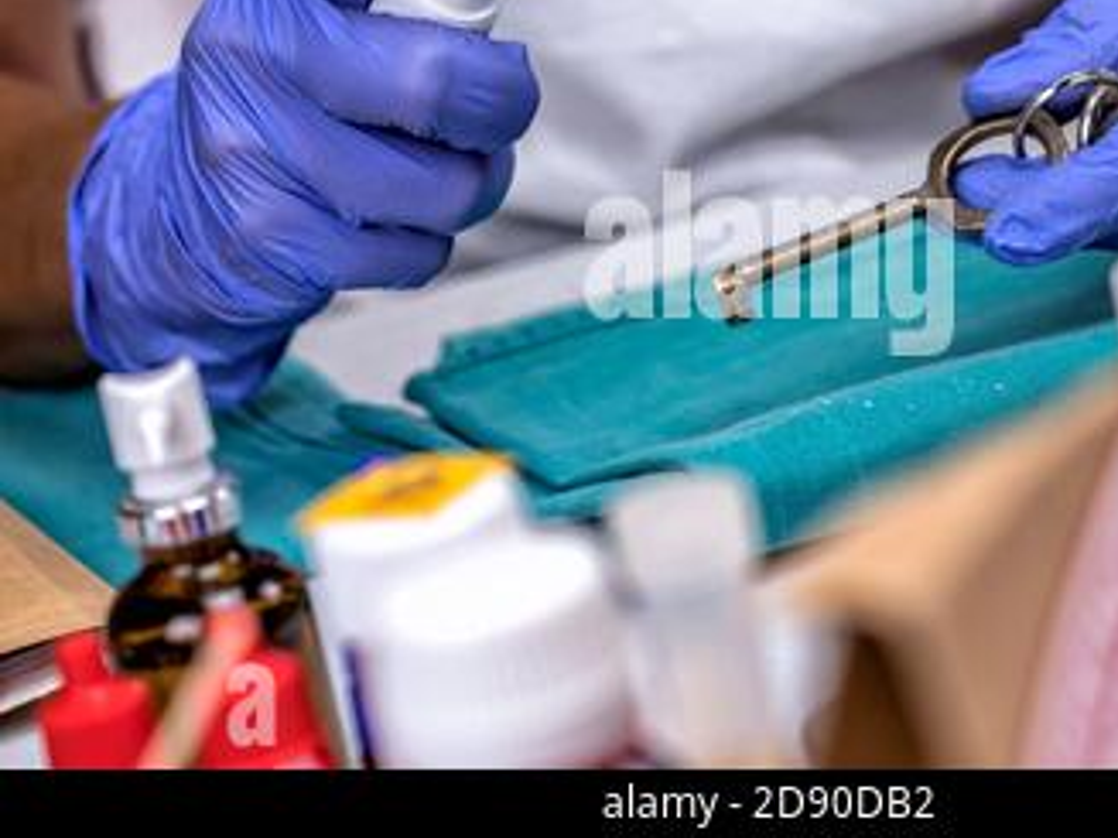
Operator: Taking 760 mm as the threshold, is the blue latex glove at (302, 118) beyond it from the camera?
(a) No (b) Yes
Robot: b
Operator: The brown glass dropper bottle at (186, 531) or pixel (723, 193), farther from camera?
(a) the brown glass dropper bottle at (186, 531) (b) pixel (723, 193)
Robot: b
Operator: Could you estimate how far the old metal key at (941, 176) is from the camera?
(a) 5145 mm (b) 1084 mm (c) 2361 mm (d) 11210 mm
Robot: b
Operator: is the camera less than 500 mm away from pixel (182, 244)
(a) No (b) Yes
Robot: a
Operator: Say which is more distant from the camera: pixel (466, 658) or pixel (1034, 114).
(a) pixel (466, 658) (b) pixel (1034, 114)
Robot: b
